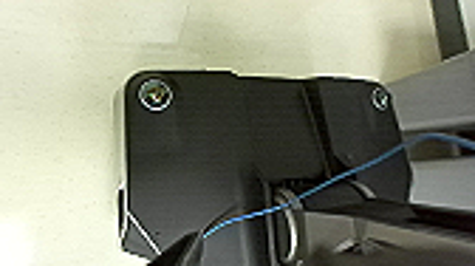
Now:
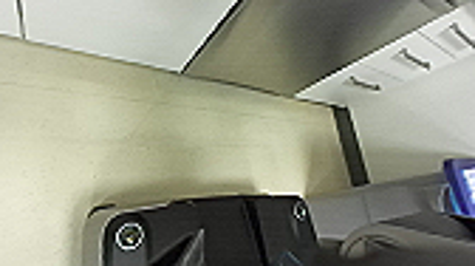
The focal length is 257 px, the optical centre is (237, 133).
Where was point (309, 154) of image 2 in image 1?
[393, 54]
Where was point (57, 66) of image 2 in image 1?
out of view
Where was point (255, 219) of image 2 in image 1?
[318, 101]
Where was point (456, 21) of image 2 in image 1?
out of view
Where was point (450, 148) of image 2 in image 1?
out of view
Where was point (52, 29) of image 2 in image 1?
out of view
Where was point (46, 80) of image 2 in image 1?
out of view
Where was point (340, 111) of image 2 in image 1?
out of view
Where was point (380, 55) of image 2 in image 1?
out of view
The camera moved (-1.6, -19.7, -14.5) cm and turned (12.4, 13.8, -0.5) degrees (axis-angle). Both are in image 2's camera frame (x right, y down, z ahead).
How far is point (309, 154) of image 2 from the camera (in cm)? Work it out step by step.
In image 1: (393, 54)
Lens distortion: small
Without the rotation = (393, 54) rotated by (-12.4, -13.8, 0.5) degrees = (314, 118)
Parallax in y = 118 − 154 = -36 px
Pixels from centre = 118 − 133 = -15 px
Depth = (focal length × move down − pixels from centre × move ahead) / parallax = (257 × (-19.7) − (-15) × (-14.5)) / (-36) = (-5062.9 − 217.5) / (-36) = -5280.4 / (-36) = 146.7 cm
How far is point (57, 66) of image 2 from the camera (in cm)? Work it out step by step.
In image 1: out of view, so can't triangulate
Depth ≈ 84.1 cm
